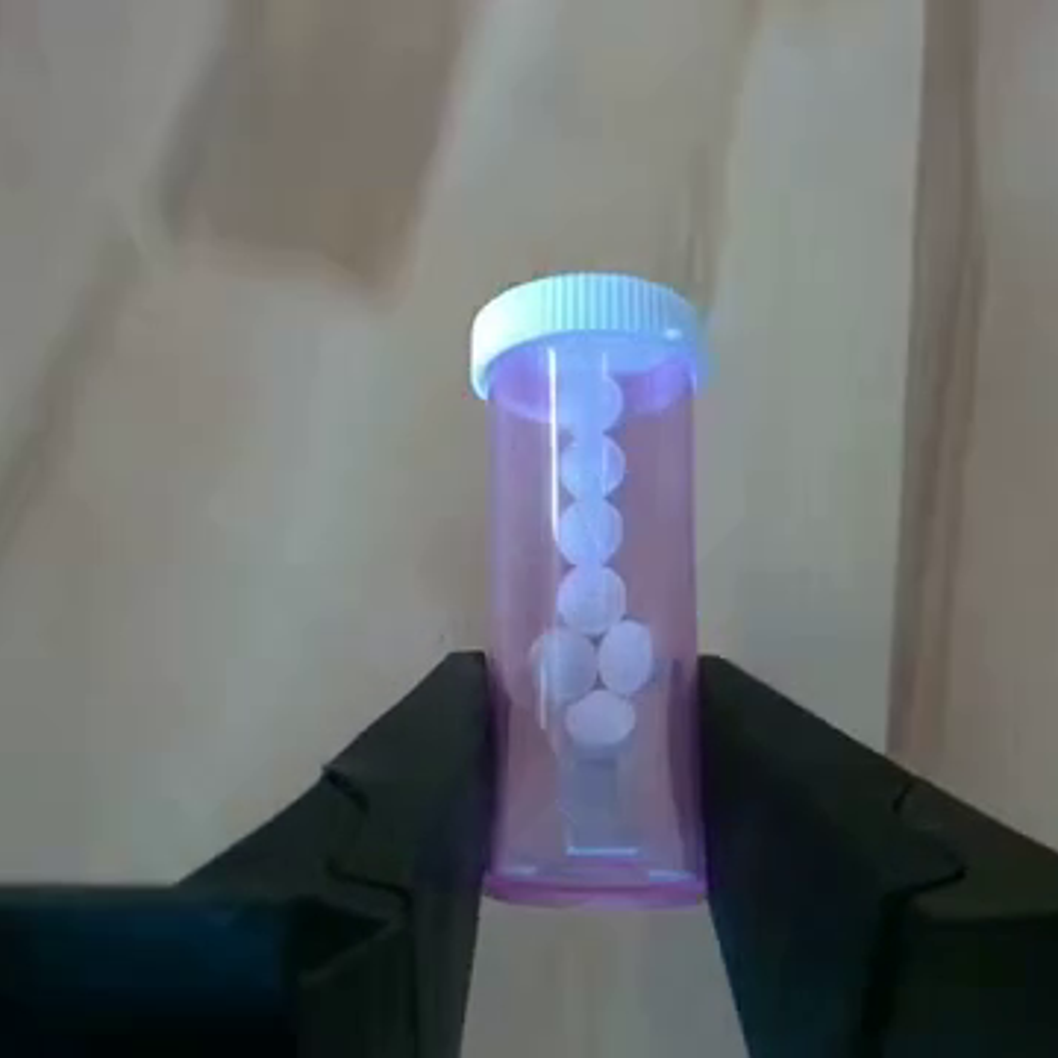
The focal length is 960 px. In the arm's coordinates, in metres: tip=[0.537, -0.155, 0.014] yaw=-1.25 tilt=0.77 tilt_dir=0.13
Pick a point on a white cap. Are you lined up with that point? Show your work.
White cap: at (589, 318)
Going straight down, the gripper lands at: (602, 702)
Offset right in the picture ~ -0.007 m
Offset up in the picture ~ 0.033 m
Picture right, in the arm's axes = (cos(yaw), sin(yaw)) = (cos(-1.25), sin(-1.25)) = (0.315, -0.949)
Picture up, in the arm's axes = (-sin(yaw), cos(yaw)) = (0.949, 0.315)
Move = offset right * picture right + offset up * picture up = -0.007 * (0.315, -0.949) + 0.033 * (0.949, 0.315) = (0.029, 0.017) m
New position = tip + move = (0.537, -0.155) + (0.029, 0.017) = (0.566, -0.138) m
Distance to move = sqrt(0.029**2 + 0.017**2) = 0.034 m
Lined up (within 0.02 m)? 0.034 >= 0.02, so no
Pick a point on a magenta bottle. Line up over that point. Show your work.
Magenta bottle: at (595, 601)
Going straight down, the gripper lands at: (602, 702)
Offset right in the picture ~ -0.005 m
Offset up in the picture ~ 0.006 m
Picture right, in the arm's axes = (cos(yaw), sin(yaw)) = (cos(-1.25), sin(-1.25)) = (0.315, -0.949)
Picture up, in the arm's axes = (-sin(yaw), cos(yaw)) = (0.949, 0.315)
Move = offset right * picture right + offset up * picture up = -0.005 * (0.315, -0.949) + 0.006 * (0.949, 0.315) = (0.004, 0.007) m
New position = tip + move = (0.537, -0.155) + (0.004, 0.007) = (0.541, -0.148) m
Distance to move = sqrt(0.004**2 + 0.007**2) = 0.008 m
Lined up before the move (within 0.02 m)? 0.008 < 0.02, so yes
